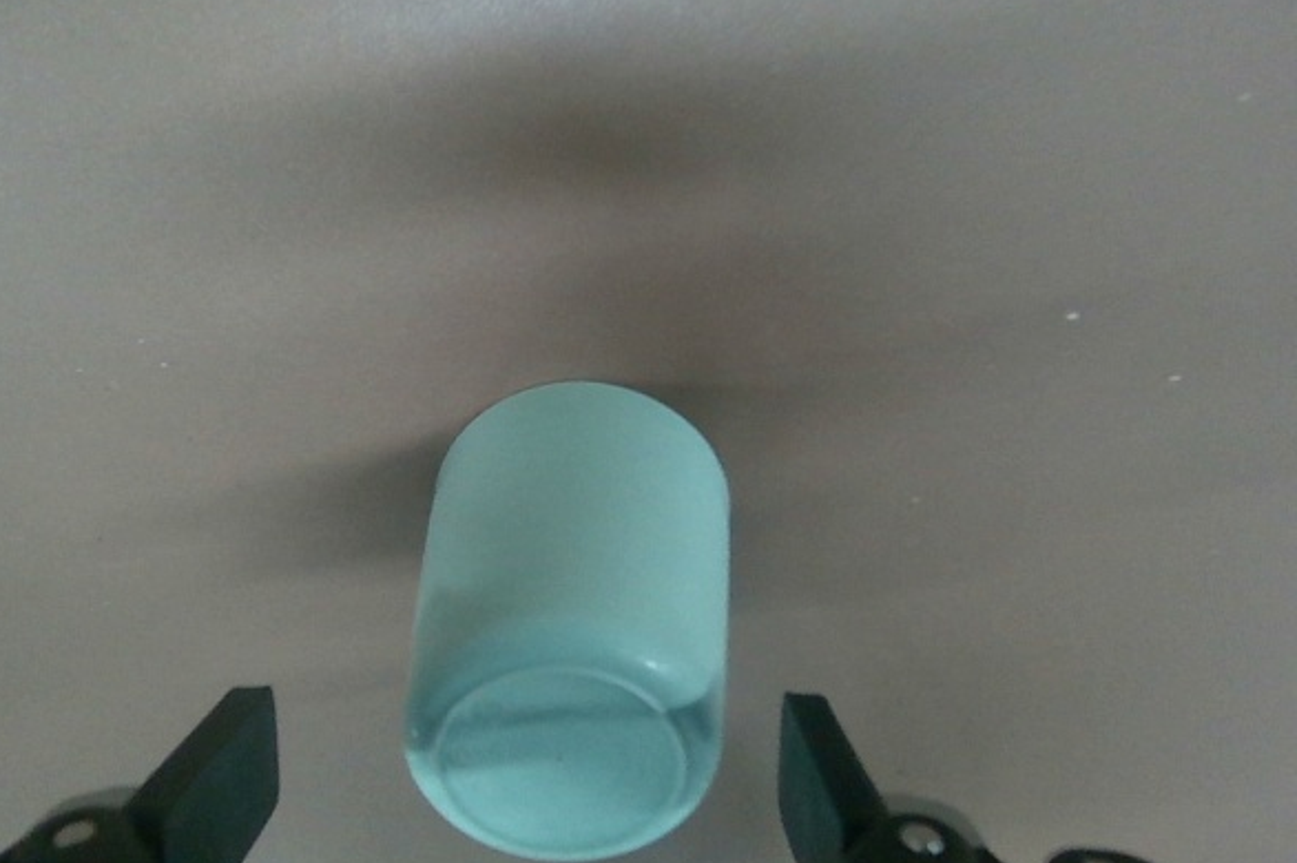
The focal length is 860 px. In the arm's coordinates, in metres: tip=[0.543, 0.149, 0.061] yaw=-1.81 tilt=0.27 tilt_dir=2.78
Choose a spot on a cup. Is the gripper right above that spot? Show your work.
Cup: pixel (572, 602)
Going straight down, the gripper lands at: (537, 713)
Error right in the picture ≈ 0.008 m
Error up in the picture ≈ 0.032 m
Picture right, in the arm's axes = (cos(yaw), sin(yaw)) = (cos(-1.81), sin(-1.81)) = (-0.237, -0.972)
Picture up, in the arm's axes = (-sin(yaw), cos(yaw)) = (0.972, -0.237)
Move = error right · picture right + error up · picture up = 0.008 · (-0.237, -0.972) + 0.032 · (0.972, -0.237) = (0.029, -0.015) m
Goal = tip + move = (0.543, 0.149) + (0.029, -0.015) = (0.572, 0.134) m
Length of the move = √(0.029² + (-0.015)²) = 0.033 m
Lined up (within 0.02 m)? 0.033 ≥ 0.02, so no
